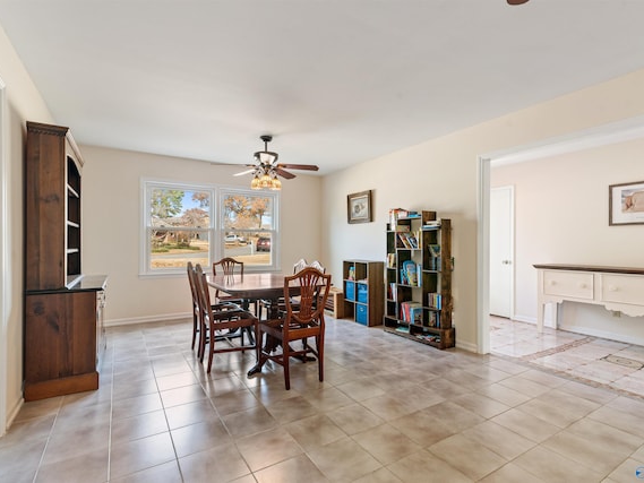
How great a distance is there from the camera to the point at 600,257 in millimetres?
4299

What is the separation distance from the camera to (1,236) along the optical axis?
2021mm

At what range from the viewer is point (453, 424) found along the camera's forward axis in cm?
220

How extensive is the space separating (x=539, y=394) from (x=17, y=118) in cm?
450

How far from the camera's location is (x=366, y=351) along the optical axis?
3725 millimetres

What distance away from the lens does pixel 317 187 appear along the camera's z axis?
21.5 ft

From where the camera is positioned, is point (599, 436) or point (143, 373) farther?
point (143, 373)

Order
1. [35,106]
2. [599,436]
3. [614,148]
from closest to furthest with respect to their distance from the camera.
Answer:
[599,436] < [35,106] < [614,148]

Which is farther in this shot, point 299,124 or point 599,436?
point 299,124

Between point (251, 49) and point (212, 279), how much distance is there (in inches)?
101

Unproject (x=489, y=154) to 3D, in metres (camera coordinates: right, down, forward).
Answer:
(1.83, -0.95, 3.61)

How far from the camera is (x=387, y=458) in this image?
1845 mm

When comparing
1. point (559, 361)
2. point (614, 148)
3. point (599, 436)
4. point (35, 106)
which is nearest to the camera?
point (599, 436)

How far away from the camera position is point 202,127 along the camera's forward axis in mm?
3773

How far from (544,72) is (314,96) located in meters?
1.87

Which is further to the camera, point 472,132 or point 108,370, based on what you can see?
point 472,132

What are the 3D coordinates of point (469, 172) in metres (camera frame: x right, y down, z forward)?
(1.70, -0.80, 3.82)

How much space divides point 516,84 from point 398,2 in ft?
5.04

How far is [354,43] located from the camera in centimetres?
222

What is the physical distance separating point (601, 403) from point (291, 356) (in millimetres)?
2559

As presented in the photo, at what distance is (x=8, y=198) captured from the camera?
215 cm

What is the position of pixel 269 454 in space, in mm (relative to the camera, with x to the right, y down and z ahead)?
(-299, 1216, 1878)

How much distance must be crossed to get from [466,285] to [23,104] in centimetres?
446
